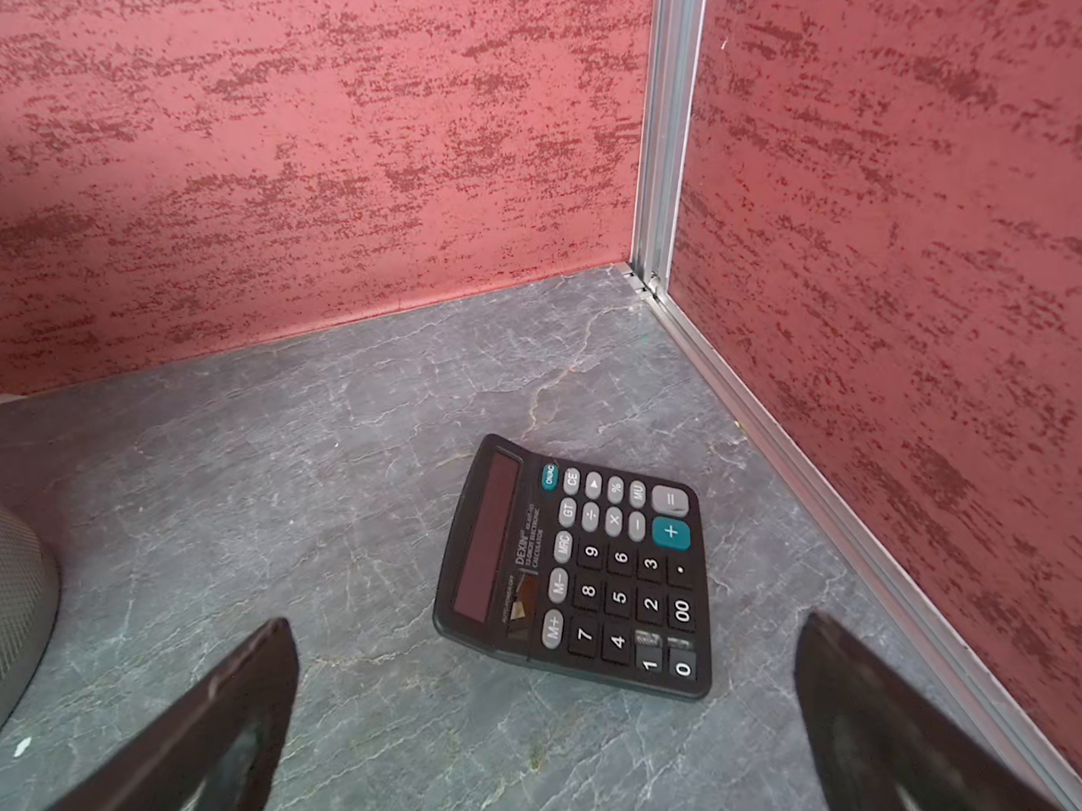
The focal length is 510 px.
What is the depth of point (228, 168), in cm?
40.6
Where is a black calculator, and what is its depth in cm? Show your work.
Position in the image: (574, 582)
Endpoints: (448, 534), (707, 599)
Apparent size = √((707 - 448)² + (599 - 534)²) = 267 px
True size ≈ 14.6 cm
Distance from the camera = focal length · true size / apparent size = 510 · 14.6 / 267 = 27.9 cm
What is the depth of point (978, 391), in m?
0.276
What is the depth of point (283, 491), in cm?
35.8
